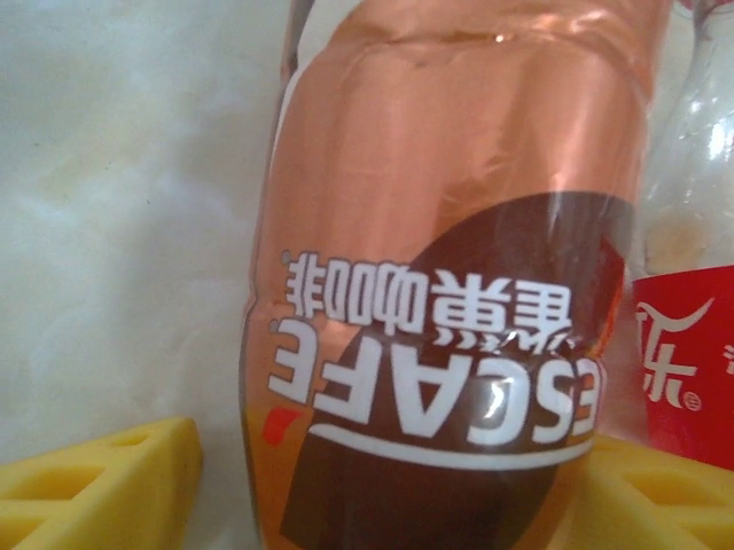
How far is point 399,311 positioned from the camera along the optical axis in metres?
0.05

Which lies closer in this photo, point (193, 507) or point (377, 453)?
point (377, 453)

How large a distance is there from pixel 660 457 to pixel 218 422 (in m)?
0.08

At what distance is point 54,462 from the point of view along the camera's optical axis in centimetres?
7.1

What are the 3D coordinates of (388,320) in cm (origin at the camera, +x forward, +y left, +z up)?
(5.0, -0.3, -0.5)

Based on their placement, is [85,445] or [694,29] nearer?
[85,445]

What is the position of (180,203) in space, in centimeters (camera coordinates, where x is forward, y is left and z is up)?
(10.1, 4.0, 1.7)

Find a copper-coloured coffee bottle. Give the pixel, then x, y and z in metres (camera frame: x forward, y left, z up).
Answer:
(459, 230), at (0.049, -0.011, 0.005)

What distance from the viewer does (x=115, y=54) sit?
102 mm

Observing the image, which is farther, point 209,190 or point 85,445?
point 209,190

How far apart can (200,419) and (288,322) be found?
0.177 ft

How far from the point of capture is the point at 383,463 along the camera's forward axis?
0.05m

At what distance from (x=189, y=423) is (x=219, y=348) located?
0.056 feet

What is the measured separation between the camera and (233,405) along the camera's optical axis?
9.8cm

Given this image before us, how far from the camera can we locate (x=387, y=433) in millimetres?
50

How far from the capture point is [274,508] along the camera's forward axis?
58 millimetres

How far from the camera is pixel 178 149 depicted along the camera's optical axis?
10.2 cm

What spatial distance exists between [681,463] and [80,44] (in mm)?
145
